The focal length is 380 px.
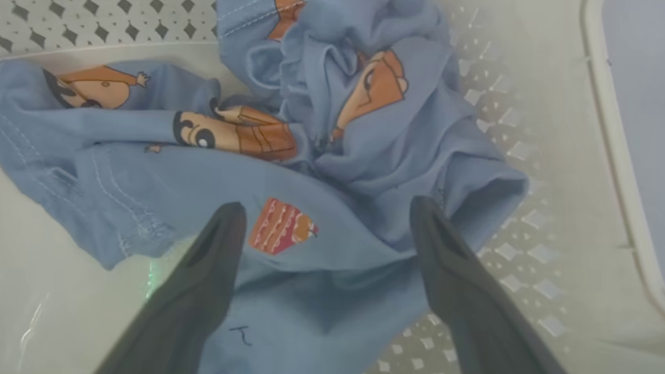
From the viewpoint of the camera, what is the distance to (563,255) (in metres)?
0.13

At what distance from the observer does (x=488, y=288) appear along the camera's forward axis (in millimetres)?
74

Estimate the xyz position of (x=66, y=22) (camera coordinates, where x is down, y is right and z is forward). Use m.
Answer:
(-0.067, -0.108, 0.152)

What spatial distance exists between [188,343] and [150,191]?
94 millimetres

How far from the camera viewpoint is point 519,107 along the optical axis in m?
0.13

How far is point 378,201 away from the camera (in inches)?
4.96

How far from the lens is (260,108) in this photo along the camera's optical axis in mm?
159

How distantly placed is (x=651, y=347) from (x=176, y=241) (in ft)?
0.57

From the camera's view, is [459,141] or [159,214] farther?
[159,214]

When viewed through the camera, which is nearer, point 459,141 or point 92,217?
point 459,141

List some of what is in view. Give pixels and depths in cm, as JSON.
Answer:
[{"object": "clothes", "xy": [348, 180], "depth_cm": 12.8}]

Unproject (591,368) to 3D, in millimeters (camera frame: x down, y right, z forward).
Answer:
(57, 81, 119)

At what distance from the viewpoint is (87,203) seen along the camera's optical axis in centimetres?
16.3

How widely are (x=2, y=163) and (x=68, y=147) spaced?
0.03 metres

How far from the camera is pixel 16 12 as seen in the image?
0.14m

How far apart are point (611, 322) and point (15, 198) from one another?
23.5 cm

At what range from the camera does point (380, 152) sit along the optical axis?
0.12 meters
